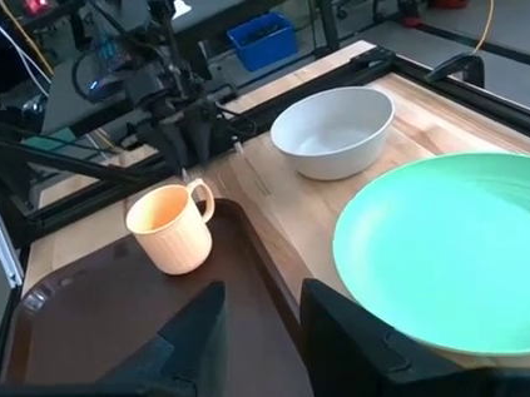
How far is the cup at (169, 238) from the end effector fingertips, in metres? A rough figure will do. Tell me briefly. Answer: The distance separating the cup at (169, 238) from the fingertips is 0.38 m.
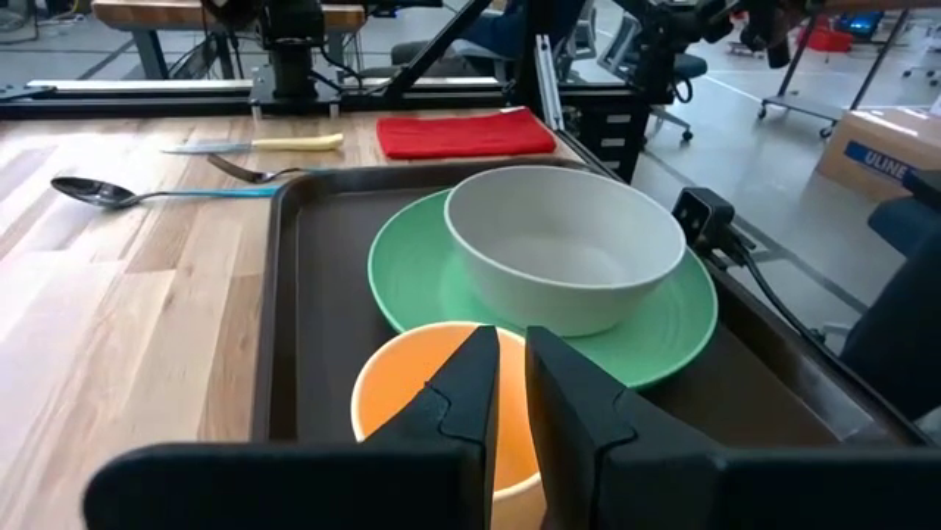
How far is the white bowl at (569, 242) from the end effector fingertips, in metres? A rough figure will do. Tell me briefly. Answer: The distance separating the white bowl at (569, 242) from the fingertips is 0.33 m.
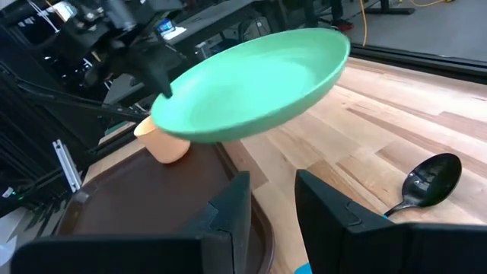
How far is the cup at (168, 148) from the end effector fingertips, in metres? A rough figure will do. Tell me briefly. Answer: The distance separating the cup at (168, 148) from the fingertips is 0.43 m.
